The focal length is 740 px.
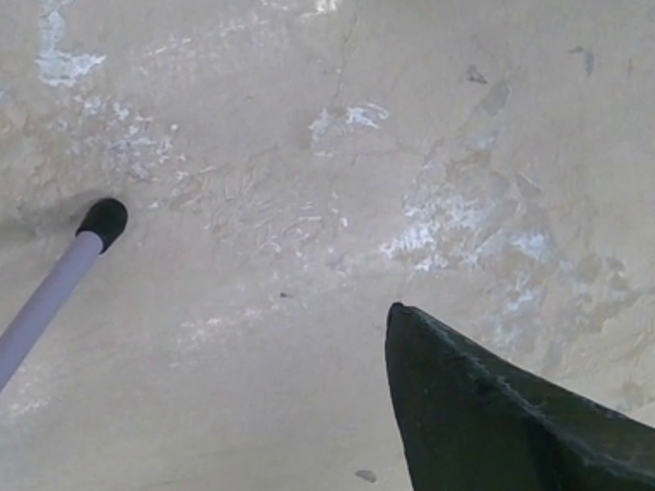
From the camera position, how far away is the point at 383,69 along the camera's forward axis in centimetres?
39.6

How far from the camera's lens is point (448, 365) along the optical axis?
11.7 centimetres

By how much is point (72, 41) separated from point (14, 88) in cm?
3.6

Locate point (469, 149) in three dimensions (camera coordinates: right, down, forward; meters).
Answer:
(0.077, -0.054, 0.426)

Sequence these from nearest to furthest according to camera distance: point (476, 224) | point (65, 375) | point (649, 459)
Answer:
point (649, 459)
point (65, 375)
point (476, 224)

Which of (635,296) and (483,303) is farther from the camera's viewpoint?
(635,296)

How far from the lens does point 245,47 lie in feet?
1.200

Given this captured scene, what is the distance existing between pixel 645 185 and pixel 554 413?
415 millimetres

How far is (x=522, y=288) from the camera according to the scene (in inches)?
18.07

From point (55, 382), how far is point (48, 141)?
0.411 feet

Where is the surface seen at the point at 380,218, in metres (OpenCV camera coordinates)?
(0.028, -0.016, 0.415)

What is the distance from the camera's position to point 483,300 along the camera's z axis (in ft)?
1.480

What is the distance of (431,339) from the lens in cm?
12.5

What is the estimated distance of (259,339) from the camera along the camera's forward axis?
405 mm

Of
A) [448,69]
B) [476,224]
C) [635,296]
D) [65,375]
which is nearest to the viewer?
[65,375]

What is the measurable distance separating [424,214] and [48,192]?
0.206m

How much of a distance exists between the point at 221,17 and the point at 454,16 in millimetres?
129

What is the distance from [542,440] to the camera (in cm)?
8.8

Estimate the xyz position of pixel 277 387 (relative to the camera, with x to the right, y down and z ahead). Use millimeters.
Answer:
(-29, 78, 416)

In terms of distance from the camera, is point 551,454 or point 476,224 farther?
point 476,224

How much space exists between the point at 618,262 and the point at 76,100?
0.336m

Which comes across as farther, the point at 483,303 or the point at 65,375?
the point at 483,303

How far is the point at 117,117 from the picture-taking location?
35.0 cm
